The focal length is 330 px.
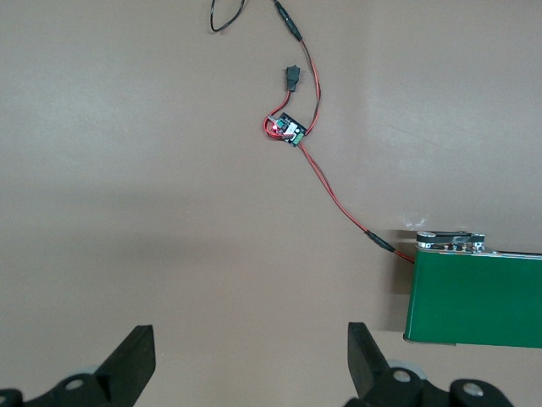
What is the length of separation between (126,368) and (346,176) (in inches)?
19.00

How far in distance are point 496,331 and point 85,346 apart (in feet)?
2.34

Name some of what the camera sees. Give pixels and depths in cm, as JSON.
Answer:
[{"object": "small wired board", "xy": [287, 128], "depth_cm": 53.2}]

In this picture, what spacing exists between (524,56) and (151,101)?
61.0 centimetres

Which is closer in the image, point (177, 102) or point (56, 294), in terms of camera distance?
point (177, 102)

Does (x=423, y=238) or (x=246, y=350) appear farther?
(x=246, y=350)

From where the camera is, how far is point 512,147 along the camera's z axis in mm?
549

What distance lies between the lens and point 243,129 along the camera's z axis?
543 mm

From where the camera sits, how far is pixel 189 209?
56.4 cm

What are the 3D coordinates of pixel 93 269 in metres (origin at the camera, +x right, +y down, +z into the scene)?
(-0.320, 0.110, 0.579)

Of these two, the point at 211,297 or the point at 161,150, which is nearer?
the point at 161,150

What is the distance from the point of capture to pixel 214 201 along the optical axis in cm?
56.2

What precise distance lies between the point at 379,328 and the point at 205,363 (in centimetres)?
32.9

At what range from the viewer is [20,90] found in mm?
531

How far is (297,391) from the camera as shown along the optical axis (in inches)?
24.32

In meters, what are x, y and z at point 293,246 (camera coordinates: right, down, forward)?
(0.034, 0.068, 0.574)

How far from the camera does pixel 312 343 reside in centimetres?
60.3

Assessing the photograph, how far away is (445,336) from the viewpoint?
52.5 cm
